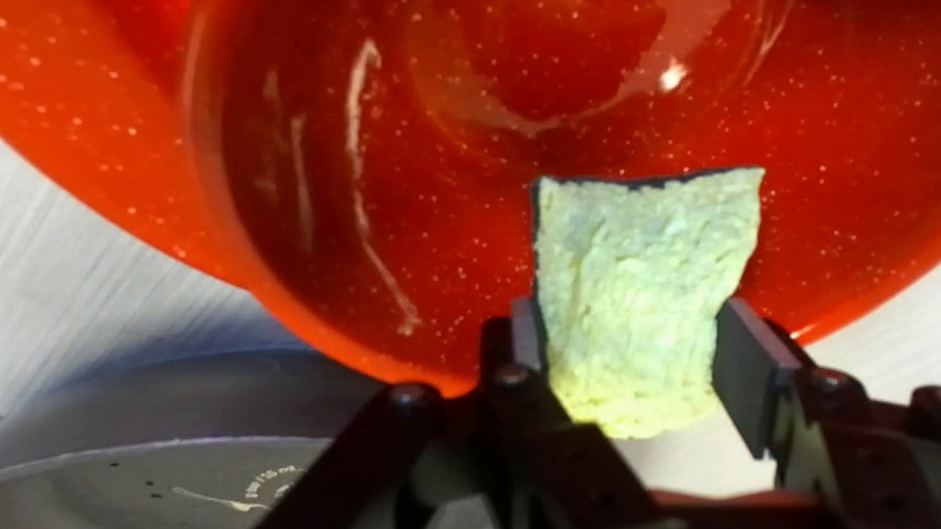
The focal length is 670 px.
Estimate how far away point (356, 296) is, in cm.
16.6
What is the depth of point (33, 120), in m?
0.146
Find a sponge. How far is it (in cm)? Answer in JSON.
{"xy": [643, 243], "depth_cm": 15.4}
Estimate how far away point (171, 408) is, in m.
0.205
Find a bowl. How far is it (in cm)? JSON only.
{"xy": [427, 68], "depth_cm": 16.8}
